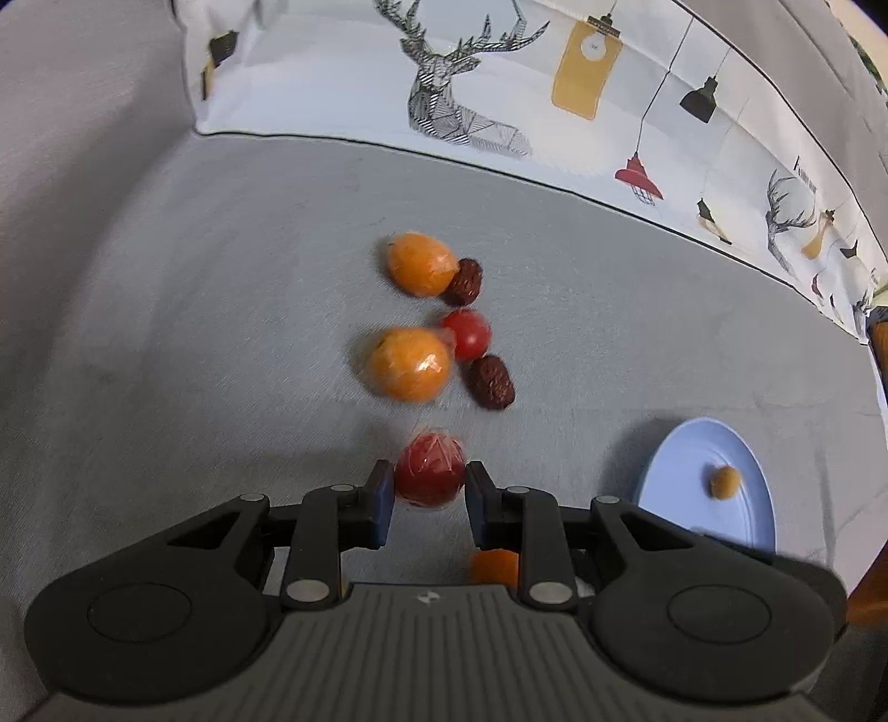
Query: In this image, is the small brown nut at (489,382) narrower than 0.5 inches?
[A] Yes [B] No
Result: [B]
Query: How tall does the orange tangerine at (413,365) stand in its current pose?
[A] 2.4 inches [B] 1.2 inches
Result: [B]
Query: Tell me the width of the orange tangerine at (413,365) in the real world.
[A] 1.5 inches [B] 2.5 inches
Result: [A]
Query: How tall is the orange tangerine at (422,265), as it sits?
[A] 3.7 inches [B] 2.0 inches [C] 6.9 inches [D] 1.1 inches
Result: [D]
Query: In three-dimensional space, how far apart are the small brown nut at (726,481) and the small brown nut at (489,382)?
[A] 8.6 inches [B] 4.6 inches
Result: [A]
